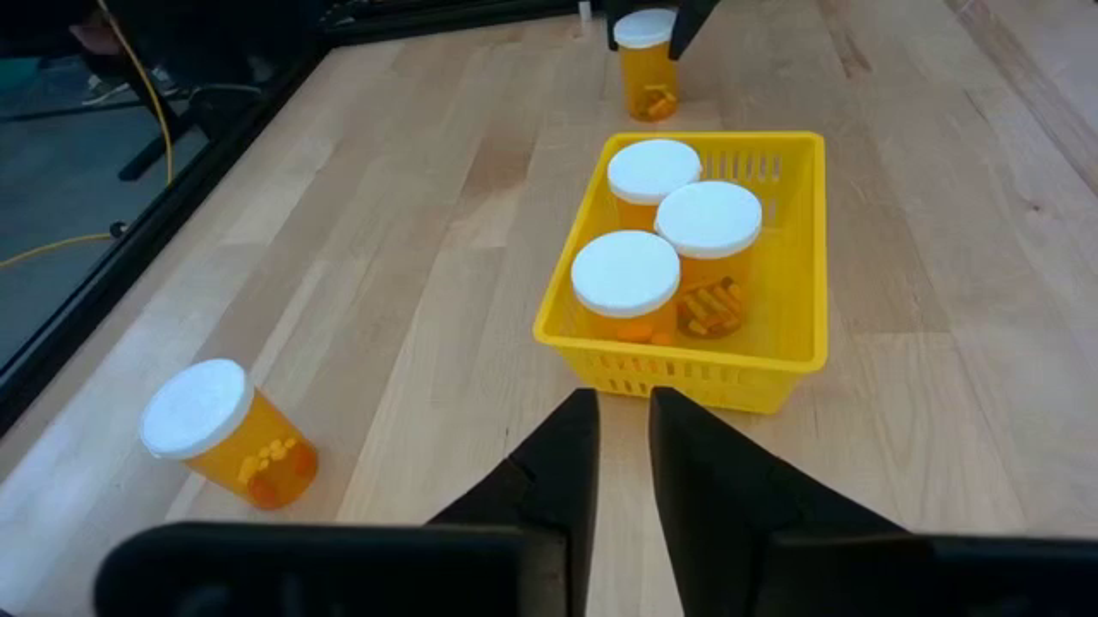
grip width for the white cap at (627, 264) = 43 mm
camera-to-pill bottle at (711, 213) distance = 242 mm
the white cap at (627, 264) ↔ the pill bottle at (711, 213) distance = 46 mm
